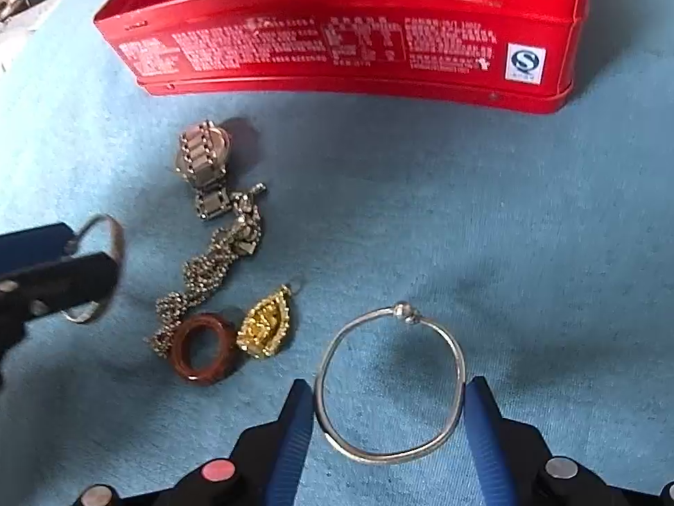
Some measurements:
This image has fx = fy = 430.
> The metal watch — depth, in m? A rough figure will do.
0.18
> How long is the gold pendant in reality, in m? A rough figure will do.
0.03
> How far is the red tin from where the picture was taken, in m? A rough figure will do.
0.16
